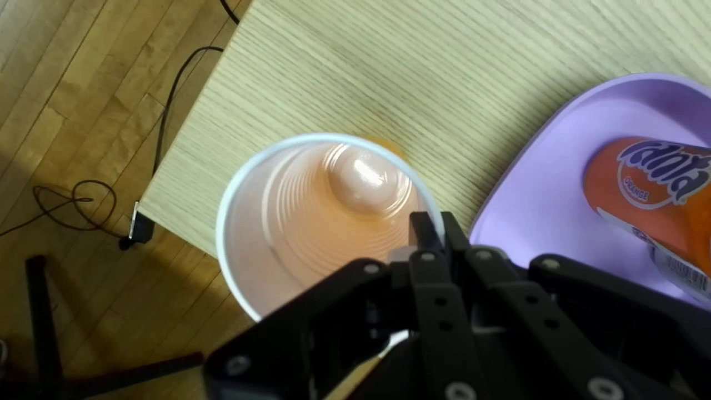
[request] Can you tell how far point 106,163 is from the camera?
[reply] 103.6 cm.
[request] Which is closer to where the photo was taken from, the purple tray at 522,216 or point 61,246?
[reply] The purple tray at 522,216.
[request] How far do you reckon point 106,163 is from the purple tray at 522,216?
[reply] 107.3 cm.
